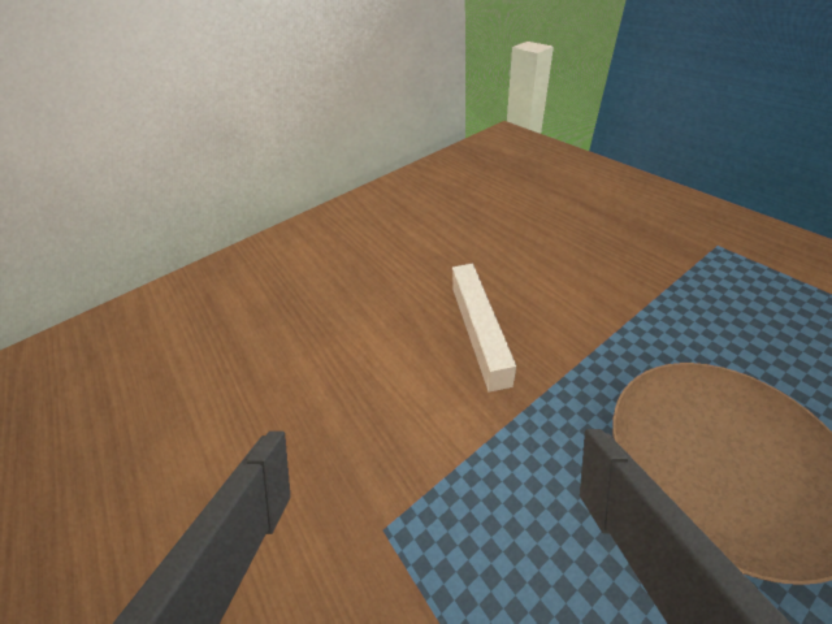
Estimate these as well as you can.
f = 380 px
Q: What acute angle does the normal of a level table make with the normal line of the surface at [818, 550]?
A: ~45°
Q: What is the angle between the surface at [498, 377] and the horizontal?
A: ~90°
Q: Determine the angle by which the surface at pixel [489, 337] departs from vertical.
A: ~90°
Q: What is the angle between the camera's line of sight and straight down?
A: ~42°
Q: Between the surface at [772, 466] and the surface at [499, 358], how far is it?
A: ~155 millimetres
